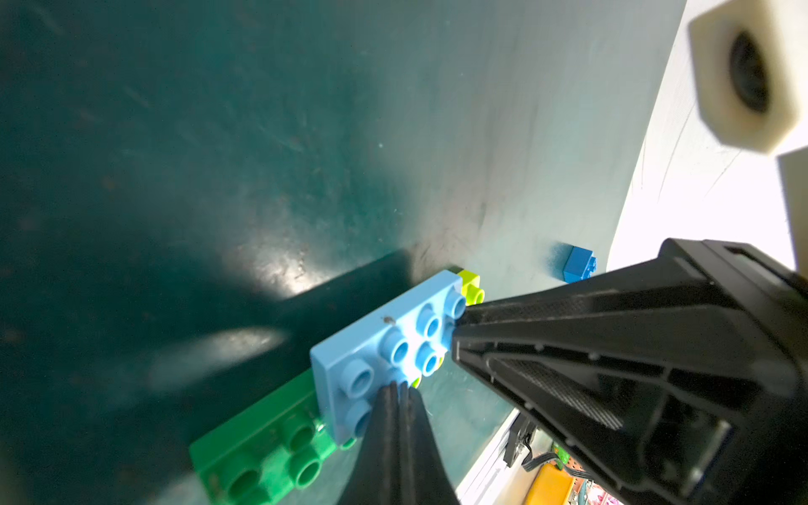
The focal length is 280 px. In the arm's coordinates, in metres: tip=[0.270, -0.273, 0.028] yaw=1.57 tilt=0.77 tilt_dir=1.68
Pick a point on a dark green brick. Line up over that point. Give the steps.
Dark green brick: pixel (262, 450)
Spot straight below the gripper: (361, 368)
Gap right in the image ≈ -0.040 m
Gap up in the image ≈ 0.007 m (as if seen from straight overhead; perspective puts the point's pixel below the landing spot)
Image right, in the arm's axes = (cos(yaw), sin(yaw)) = (cos(1.57), sin(1.57)) = (0.001, 1.000)
Image up, in the arm's axes = (-sin(yaw), cos(yaw)) = (-1.000, 0.001)
Move = gap right × image right + gap up × image up = -0.040 × (0.001, 1.000) + 0.007 × (-1.000, 0.001) = (-0.007, -0.040) m
New position = tip + move = (0.270, -0.273) + (-0.007, -0.040) = (0.263, -0.313) m
Distance to move = √((-0.007)² + (-0.040)²) = 0.041 m
Lined up already (within 0.02 m)? 0.041 ≥ 0.02, so no
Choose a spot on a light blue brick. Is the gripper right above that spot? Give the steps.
Light blue brick: pixel (384, 349)
Spot straight below the gripper: (361, 368)
Gap right in the image ≈ -0.003 m
Gap up in the image ≈ 0.021 m
Image right, in the arm's axes = (cos(yaw), sin(yaw)) = (cos(1.57), sin(1.57)) = (0.001, 1.000)
Image up, in the arm's axes = (-sin(yaw), cos(yaw)) = (-1.000, 0.001)
Move = gap right × image right + gap up × image up = -0.003 × (0.001, 1.000) + 0.021 × (-1.000, 0.001) = (-0.021, -0.003) m
New position = tip + move = (0.270, -0.273) + (-0.021, -0.003) = (0.249, -0.276) m
Distance to move = √((-0.021)² + (-0.003)²) = 0.021 m
Lined up (within 0.02 m)? 0.021 ≥ 0.02, so no
